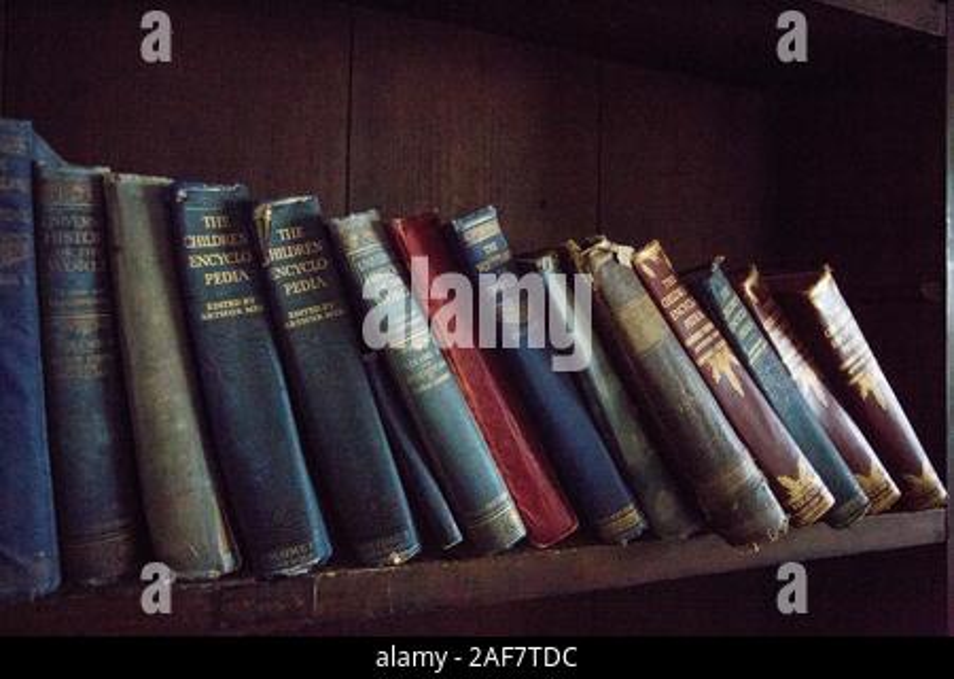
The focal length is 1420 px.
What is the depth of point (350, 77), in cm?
125.8
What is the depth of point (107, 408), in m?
0.845
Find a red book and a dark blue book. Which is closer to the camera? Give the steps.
Red book: at (488, 395), depth: about 95.1 cm
Dark blue book: at (85, 380), depth: about 84.2 cm
Compare the depths: 84.2 < 95.1
Answer: dark blue book
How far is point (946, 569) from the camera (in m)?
1.216
